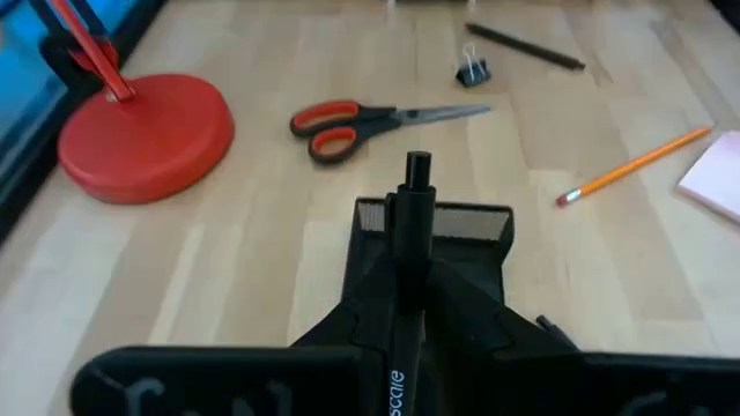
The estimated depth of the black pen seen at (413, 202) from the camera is 9.2 centimetres.
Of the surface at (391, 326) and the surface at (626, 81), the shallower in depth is the surface at (391, 326).
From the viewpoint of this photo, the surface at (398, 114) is 36.0 centimetres away.
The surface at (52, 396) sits 23.1 centimetres from the camera.
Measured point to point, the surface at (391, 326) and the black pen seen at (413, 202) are 3.4 centimetres apart.
